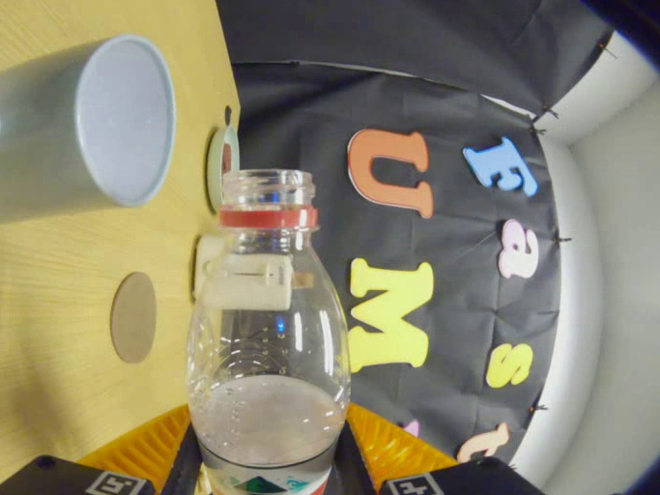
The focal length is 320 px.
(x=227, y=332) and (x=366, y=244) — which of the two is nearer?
(x=227, y=332)

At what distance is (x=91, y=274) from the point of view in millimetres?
206

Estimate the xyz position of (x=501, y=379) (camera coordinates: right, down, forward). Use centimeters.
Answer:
(69.4, 54.1, 99.6)

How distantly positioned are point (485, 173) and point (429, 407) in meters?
1.001

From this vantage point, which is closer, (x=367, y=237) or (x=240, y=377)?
(x=240, y=377)

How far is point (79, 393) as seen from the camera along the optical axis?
0.545 ft

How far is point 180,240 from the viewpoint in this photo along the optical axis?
396 millimetres

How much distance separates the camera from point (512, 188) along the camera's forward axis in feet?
3.835

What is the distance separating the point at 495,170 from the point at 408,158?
44.3 cm

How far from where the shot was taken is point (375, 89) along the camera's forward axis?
1047 millimetres

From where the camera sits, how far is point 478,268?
3.375 ft

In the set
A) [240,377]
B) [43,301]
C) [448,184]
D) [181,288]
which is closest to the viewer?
[240,377]

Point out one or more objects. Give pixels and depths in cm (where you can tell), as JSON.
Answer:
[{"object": "round brown coaster", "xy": [134, 315], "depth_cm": 27.2}, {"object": "clear plastic bottle", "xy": [267, 347]}, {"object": "pale grey mug", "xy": [55, 139], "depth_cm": 5.3}]

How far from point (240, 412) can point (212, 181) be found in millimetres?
487

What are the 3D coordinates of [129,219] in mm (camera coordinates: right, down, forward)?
(-196, -37, 269)

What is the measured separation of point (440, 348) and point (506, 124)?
1.215m

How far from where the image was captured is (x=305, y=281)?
0.098 m

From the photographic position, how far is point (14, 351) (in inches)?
4.37
